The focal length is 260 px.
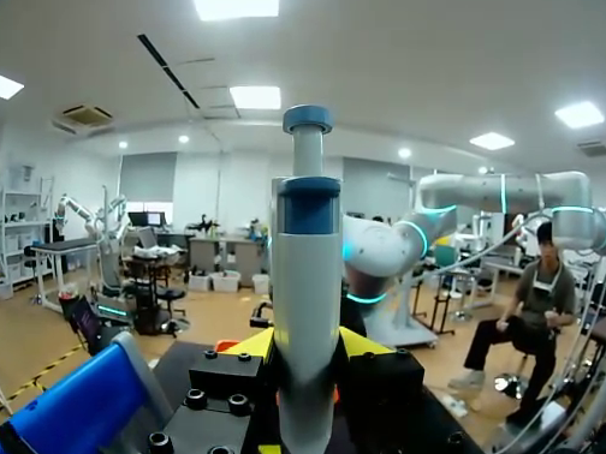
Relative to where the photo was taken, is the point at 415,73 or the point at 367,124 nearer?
the point at 415,73

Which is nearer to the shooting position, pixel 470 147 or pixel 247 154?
pixel 470 147

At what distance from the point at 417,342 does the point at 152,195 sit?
5731mm

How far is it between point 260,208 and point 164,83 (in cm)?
330.1

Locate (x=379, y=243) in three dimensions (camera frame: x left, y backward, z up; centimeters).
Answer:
(-10.8, -34.9, -2.3)

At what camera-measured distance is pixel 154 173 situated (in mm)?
5071

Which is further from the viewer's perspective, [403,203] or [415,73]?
[403,203]

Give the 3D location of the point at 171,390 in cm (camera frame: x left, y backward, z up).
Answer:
(29.8, -43.0, -36.6)

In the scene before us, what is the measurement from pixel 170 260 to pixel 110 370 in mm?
2151

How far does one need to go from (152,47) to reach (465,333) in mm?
4298

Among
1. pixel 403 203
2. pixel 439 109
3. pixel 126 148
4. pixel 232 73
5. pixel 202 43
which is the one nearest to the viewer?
pixel 202 43

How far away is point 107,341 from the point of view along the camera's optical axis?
3.527ft

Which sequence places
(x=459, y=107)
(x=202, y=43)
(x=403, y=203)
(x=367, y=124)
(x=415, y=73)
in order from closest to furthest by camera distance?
(x=202, y=43) < (x=415, y=73) < (x=459, y=107) < (x=367, y=124) < (x=403, y=203)

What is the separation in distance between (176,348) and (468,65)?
9.259 feet

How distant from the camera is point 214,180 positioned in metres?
5.184

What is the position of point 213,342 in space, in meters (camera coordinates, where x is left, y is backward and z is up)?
(0.818, -2.056, -1.051)

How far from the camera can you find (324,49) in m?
1.854

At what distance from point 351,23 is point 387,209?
462.4 cm

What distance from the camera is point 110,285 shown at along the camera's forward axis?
2120 millimetres

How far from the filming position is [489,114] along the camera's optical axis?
94.82 inches

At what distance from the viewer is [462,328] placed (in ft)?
7.949

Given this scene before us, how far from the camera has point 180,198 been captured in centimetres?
513.1

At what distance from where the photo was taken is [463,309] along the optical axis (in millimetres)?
2969
